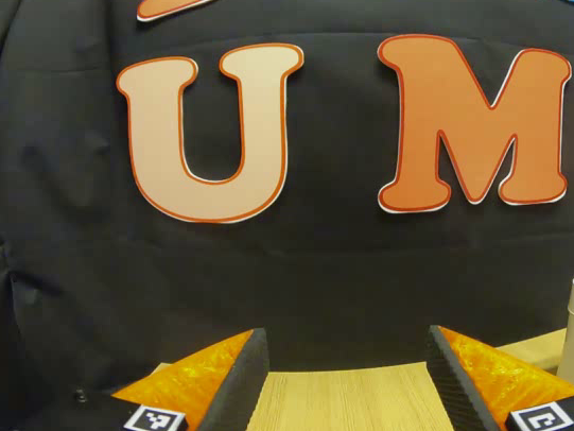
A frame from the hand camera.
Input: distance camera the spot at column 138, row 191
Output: Approx. 0.559m
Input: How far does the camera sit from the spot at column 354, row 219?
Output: Approx. 0.526m
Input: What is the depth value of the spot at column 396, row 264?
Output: Approx. 0.535m
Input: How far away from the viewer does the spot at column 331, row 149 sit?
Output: Approx. 0.505m
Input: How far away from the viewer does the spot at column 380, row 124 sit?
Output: Approx. 0.487m
